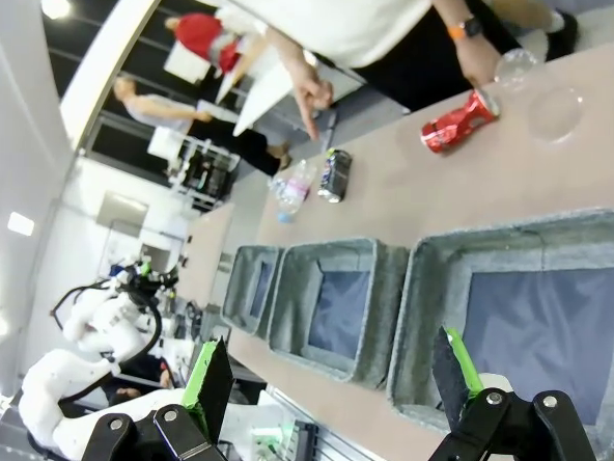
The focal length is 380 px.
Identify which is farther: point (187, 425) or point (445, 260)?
point (445, 260)

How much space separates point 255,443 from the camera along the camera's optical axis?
3.021 feet

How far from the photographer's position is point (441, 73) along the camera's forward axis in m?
0.745

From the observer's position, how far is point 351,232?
760 mm

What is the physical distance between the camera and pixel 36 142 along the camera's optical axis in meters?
3.340

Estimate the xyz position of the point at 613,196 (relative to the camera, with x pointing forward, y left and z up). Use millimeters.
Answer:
(318, -335, 40)

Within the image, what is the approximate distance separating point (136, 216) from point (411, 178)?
19.594 ft

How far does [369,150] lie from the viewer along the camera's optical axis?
2.600 feet

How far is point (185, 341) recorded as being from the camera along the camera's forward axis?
1937 mm

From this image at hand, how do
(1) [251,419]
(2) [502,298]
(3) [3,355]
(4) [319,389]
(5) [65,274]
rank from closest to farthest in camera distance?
(2) [502,298] < (4) [319,389] < (1) [251,419] < (3) [3,355] < (5) [65,274]

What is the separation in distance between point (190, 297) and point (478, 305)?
6.608ft

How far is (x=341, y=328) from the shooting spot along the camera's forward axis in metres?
0.669

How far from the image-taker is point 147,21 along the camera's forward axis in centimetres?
524.1

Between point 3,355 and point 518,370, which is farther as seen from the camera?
point 3,355

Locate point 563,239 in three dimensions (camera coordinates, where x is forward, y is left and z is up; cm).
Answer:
(34.5, -27.8, -0.7)

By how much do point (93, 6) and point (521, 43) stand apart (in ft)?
20.309

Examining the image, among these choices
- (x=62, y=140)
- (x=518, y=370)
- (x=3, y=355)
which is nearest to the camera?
(x=518, y=370)

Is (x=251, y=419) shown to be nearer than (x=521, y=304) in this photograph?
No

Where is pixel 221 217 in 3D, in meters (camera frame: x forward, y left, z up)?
(2.139, 0.490, 0.076)

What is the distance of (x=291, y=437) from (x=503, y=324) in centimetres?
72.2

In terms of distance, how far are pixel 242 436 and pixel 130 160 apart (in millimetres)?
5816

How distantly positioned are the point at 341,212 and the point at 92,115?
19.812 feet

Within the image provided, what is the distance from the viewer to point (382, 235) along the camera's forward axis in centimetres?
66.8
